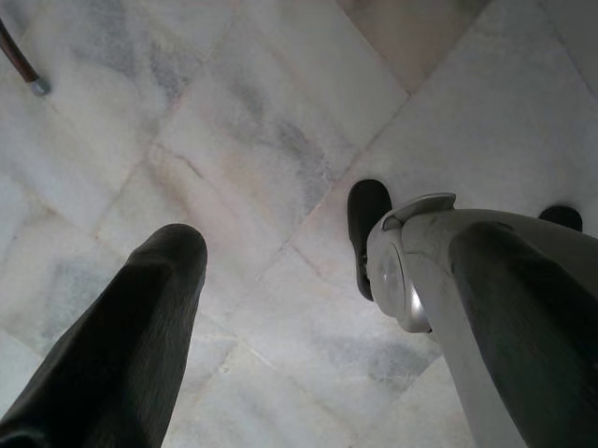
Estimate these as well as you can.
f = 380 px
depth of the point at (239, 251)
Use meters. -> approx. 0.613 m
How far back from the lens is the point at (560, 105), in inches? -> approx. 21.6 in
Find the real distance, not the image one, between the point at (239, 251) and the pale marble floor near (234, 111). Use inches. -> approx. 8.6 in
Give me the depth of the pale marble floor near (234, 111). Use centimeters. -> approx. 58.1 cm
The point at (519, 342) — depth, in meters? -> approx. 0.072 m
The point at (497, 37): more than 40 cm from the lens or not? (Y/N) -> Y
